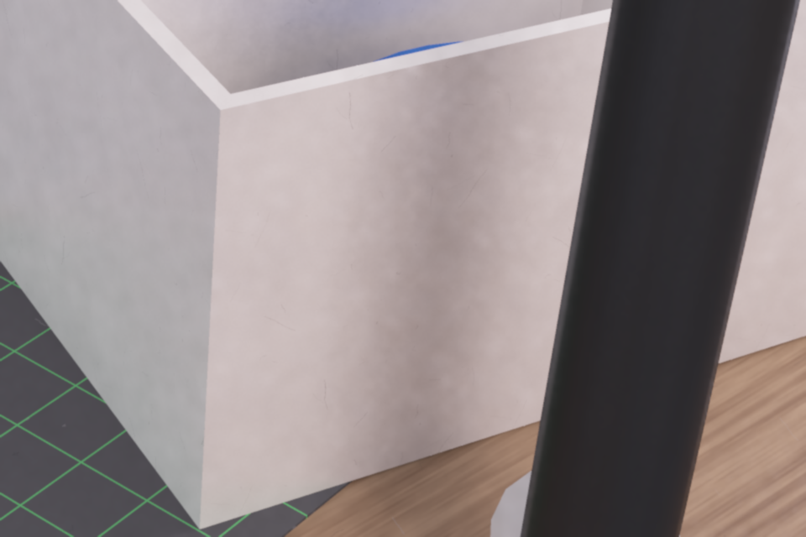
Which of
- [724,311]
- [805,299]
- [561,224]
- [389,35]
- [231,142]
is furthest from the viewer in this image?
[389,35]

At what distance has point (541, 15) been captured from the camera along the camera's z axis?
133.2 centimetres

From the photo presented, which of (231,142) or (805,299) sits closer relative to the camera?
(231,142)

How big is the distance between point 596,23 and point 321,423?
217 millimetres

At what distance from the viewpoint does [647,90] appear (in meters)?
0.691

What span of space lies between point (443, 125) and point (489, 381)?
0.157 meters

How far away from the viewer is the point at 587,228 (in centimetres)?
73.3

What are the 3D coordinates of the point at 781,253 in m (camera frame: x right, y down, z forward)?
(0.187, -0.007, 1.151)

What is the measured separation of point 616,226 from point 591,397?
6.7cm

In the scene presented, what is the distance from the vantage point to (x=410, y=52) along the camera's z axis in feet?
4.156

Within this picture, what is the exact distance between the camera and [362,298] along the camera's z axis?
3.318 ft

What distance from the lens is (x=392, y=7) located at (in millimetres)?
1269

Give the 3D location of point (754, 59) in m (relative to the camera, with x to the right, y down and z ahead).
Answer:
(0.103, -0.061, 0.681)

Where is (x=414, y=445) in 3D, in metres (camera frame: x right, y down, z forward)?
(0.005, 0.082, 1.084)

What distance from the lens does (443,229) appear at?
1015 mm

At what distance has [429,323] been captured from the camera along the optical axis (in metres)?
1.043

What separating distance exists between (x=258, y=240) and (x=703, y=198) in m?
0.295

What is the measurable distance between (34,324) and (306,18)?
0.744ft

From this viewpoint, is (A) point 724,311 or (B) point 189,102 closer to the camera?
(A) point 724,311

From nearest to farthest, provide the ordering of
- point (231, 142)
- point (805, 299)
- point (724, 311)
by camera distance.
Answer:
point (724, 311), point (231, 142), point (805, 299)

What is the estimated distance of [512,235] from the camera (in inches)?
40.94

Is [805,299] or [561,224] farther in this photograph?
[805,299]

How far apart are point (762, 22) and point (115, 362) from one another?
0.485m
